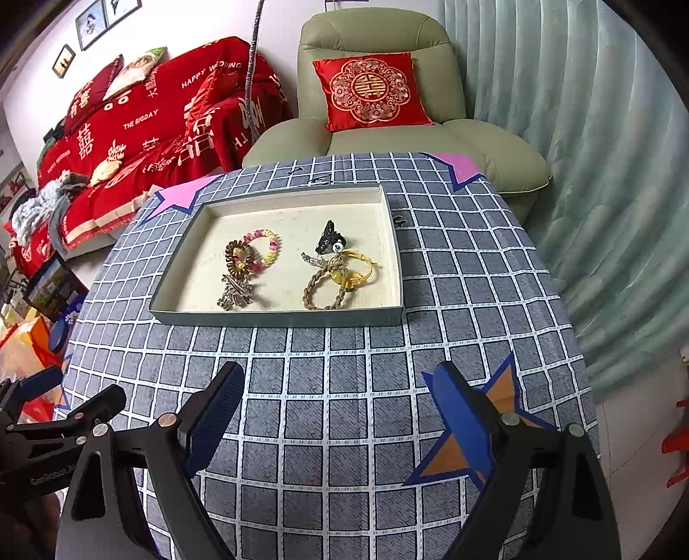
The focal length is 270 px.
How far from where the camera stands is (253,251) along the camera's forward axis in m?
0.328

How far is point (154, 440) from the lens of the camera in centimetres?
5.9

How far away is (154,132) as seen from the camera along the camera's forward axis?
1.089m

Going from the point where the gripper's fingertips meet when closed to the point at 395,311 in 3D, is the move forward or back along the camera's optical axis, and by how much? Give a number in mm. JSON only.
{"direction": "forward", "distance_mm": 111}

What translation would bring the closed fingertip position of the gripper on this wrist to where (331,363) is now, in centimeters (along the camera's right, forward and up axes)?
(-0.7, 11.6, -2.8)

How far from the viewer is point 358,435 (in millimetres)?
204

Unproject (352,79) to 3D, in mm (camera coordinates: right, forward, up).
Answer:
(55, 768, 827)

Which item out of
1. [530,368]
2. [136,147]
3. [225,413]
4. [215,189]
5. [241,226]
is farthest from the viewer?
[136,147]

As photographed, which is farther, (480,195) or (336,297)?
(480,195)

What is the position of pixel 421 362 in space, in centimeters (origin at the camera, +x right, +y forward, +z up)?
(7.9, 23.7, -6.4)

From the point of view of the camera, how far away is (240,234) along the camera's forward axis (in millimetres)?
363

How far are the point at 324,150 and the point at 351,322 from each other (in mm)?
665

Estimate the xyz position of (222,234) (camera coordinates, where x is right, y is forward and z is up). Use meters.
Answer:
(-0.175, 0.370, 0.091)

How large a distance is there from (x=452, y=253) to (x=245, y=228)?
29.2cm

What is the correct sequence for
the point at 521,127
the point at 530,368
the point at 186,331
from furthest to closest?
1. the point at 521,127
2. the point at 186,331
3. the point at 530,368

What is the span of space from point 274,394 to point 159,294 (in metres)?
0.196

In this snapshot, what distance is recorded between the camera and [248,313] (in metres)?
0.247

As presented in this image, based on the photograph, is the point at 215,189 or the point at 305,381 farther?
the point at 215,189

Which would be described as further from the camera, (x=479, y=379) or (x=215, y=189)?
(x=215, y=189)

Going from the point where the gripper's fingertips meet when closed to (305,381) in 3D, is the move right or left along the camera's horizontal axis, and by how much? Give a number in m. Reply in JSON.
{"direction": "left", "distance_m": 0.031}

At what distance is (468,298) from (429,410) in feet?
0.440

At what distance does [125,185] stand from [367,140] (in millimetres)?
1099

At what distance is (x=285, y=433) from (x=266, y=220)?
292 millimetres

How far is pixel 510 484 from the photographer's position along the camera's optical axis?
0.044 m

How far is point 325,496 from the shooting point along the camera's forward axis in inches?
6.84

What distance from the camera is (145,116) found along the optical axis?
1.026 meters

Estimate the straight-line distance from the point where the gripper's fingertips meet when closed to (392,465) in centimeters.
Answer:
12.8
